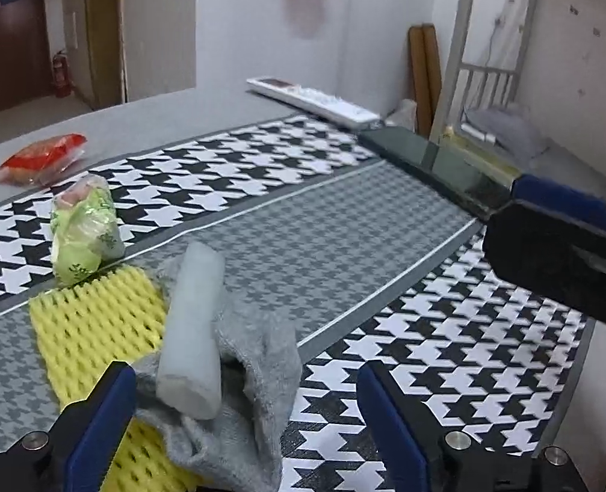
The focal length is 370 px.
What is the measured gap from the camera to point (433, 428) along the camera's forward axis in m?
0.075

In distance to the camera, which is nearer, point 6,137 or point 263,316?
point 263,316

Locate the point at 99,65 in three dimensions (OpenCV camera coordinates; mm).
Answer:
(-1374, -1316, 2105)

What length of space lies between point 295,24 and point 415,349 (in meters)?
1.515

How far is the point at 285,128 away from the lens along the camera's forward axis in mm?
381

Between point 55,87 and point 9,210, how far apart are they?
3.506 metres

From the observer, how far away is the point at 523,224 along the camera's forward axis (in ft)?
0.241

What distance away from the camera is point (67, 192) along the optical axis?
19.7 cm

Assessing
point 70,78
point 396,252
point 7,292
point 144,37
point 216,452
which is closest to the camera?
point 216,452

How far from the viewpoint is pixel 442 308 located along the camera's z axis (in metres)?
0.206

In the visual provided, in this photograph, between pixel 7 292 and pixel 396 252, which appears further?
pixel 396 252

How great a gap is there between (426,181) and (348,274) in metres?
0.154

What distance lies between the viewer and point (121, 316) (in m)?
0.152

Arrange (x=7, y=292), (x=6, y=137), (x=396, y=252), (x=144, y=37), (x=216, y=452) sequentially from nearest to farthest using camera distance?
(x=216, y=452) < (x=7, y=292) < (x=396, y=252) < (x=144, y=37) < (x=6, y=137)

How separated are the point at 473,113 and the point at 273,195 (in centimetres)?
141.7

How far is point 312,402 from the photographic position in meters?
0.150

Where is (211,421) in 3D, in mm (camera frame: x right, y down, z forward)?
(-27, 55, 104)

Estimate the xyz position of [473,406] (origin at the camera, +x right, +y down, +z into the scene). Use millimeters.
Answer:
(87, 76, 157)

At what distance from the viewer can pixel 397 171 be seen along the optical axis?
13.28 inches

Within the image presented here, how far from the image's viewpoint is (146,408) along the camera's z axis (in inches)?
4.23

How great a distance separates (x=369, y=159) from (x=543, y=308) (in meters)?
0.208

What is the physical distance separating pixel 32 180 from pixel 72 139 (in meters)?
0.052

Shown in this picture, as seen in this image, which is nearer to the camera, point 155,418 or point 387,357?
point 155,418
